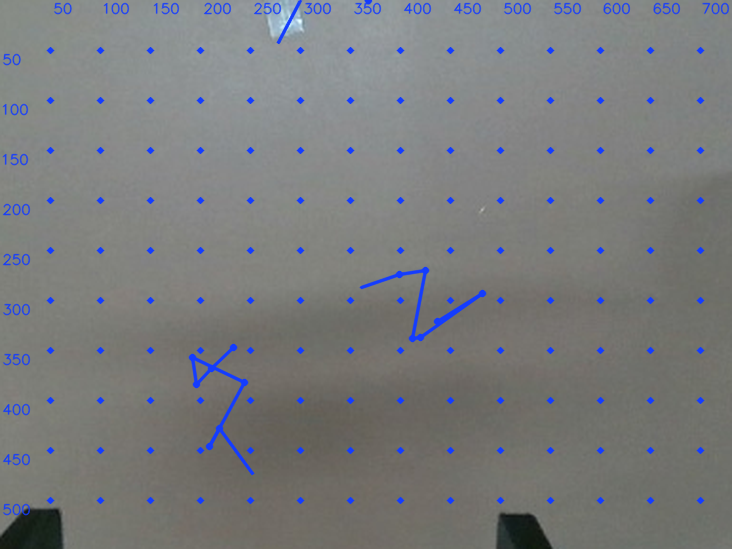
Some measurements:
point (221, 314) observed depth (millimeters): 562
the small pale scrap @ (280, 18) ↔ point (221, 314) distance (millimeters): 225
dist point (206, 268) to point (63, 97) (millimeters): 164
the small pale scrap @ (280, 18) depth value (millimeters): 524
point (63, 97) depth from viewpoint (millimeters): 528
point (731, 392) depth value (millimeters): 586
